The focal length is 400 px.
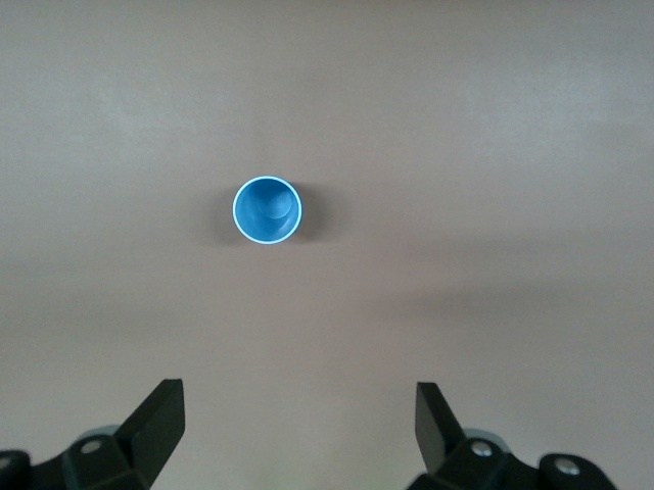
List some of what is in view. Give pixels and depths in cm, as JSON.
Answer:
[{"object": "cup", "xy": [267, 208], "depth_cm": 55.4}]

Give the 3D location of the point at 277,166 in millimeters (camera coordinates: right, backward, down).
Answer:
(-72, -547, -110)

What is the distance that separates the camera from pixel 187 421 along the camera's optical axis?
625 mm

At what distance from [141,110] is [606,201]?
66.7cm

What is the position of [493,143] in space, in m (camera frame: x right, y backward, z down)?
(0.228, -0.549, -0.144)

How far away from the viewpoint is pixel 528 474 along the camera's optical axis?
0.329 ft

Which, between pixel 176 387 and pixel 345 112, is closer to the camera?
pixel 176 387

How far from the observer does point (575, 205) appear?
57.2cm

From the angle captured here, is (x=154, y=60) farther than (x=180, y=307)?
No

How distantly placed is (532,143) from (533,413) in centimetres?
43.2

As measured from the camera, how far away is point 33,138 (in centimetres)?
52.6

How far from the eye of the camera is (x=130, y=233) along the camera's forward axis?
21.98 inches

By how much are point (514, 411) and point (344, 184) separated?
0.462m

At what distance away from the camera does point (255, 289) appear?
0.583 meters

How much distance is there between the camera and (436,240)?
1.889 feet

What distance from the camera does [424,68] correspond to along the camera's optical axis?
0.525 m

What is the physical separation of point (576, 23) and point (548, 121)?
0.417 feet
